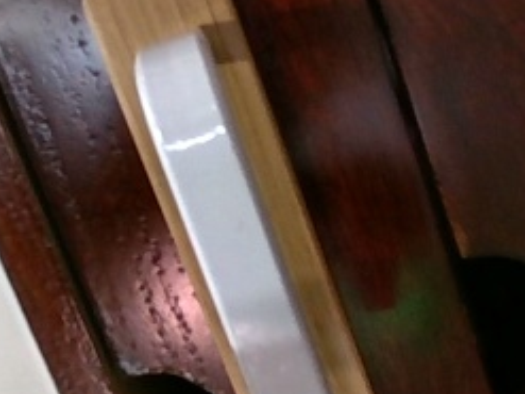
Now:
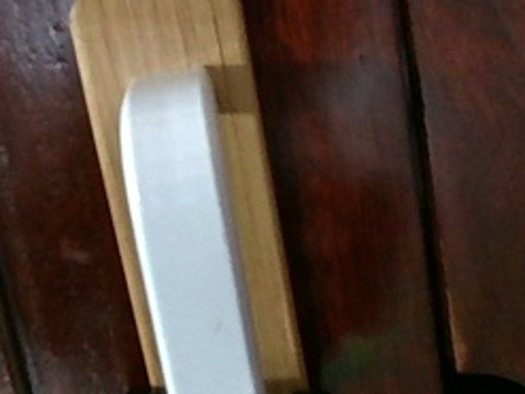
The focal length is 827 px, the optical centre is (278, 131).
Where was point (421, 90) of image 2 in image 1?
[386, 17]
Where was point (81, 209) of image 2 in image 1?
[118, 166]
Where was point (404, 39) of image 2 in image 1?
out of view
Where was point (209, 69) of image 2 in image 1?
[203, 27]
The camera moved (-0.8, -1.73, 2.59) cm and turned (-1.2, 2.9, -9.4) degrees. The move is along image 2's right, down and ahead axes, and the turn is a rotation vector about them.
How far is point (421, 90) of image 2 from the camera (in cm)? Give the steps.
Same point in image 1: (386, 17)
Lens distortion: small
Without the rotation = (386, 17) rotated by (1.2, -2.9, 9.4) degrees = (363, 16)
Disparity in y = 16 - 90 = -74 px
Pixels from centre = 16 - 131 = -115 px
Depth = (focal length * move down - pixels from centre * move ahead) / disparity = (827 * (-1.73) - (-115) * 2.59) / (-74) = (-1430.71 - (-297.85)) / (-74) = -1132.86 / (-74) = 15.3 cm
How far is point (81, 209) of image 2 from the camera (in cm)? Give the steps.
Same point in image 1: (118, 166)
Lens distortion: small
Without the rotation = (118, 166) rotated by (1.2, -2.9, 9.4) degrees = (72, 119)
Disparity in y = 119 - 209 = -90 px
Pixels from centre = 119 - 131 = -12 px
Depth = (focal length * move down - pixels from centre * move ahead) / disparity = (827 * (-1.73) - (-12) * 2.59) / (-90) = (-1430.71 - (-31.08)) / (-90) = -1399.63 / (-90) = 15.6 cm
